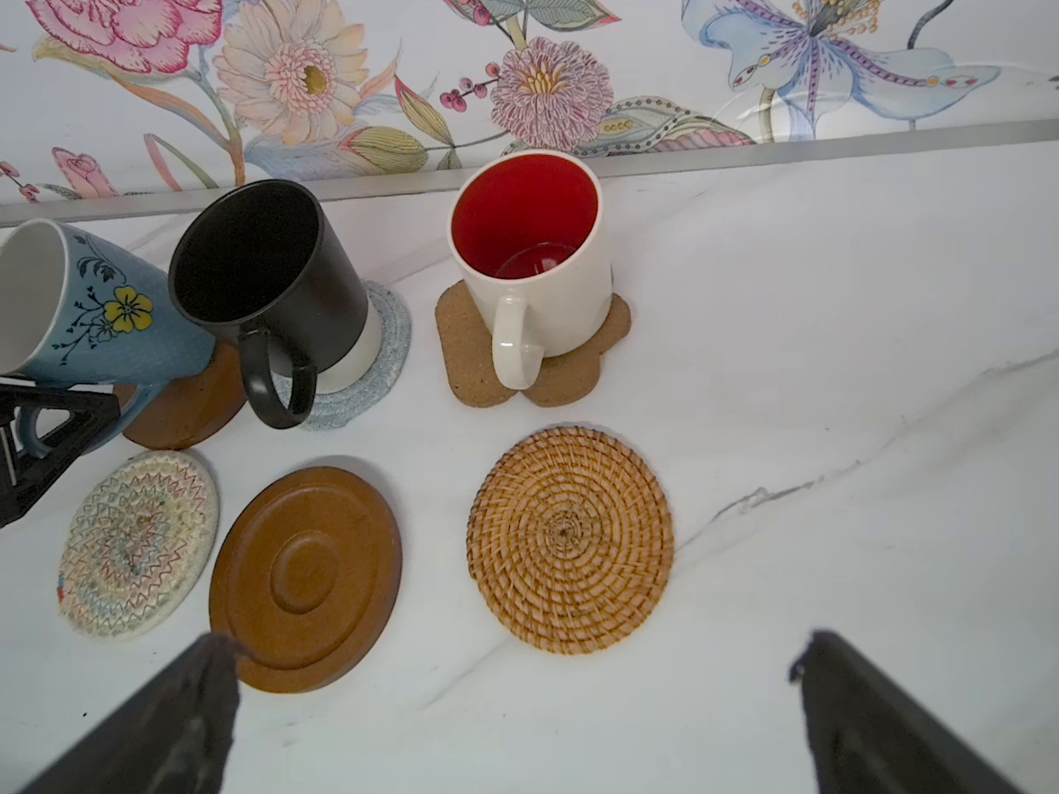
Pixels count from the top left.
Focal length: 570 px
If you stood in front of the camera looking at it, would the grey coaster at (342, 403) be on your right? Format: JSON
Answer: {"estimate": "yes"}
Which side of the image, left or right, is farther from the grey coaster at (342, 403)? Format: JSON
Answer: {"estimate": "right"}
Would rotating the camera to the left push the light blue mug further from the centre of view? Format: JSON
Answer: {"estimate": "no"}
To move the bare dark brown coaster at (201, 400) farther from the frame's centre, would a left or right pan of the camera help? Format: JSON
Answer: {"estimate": "right"}
Within the frame, could more equal-width items be lined up side by side to the right of the light blue mug than to its left? Format: JSON
Answer: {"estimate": "yes"}
